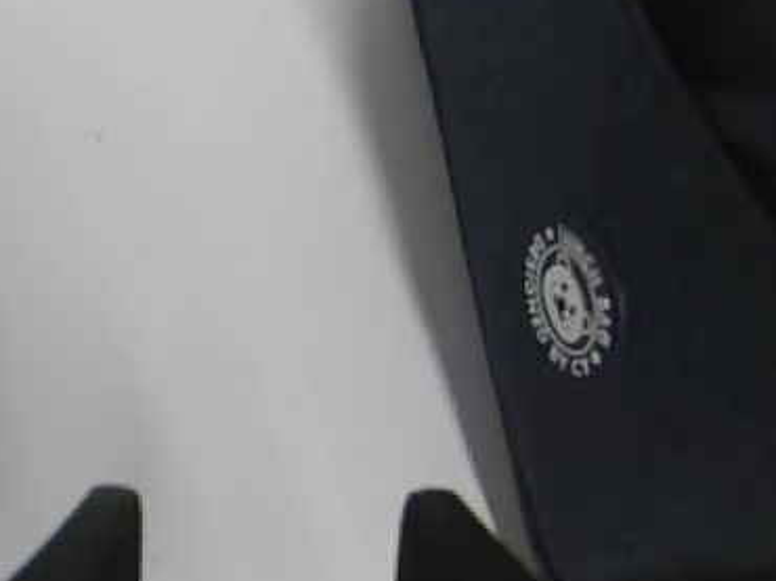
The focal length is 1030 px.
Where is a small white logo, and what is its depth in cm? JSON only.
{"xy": [571, 305], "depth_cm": 23.8}
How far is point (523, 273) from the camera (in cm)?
25.7
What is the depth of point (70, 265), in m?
0.302
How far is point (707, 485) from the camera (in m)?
0.207
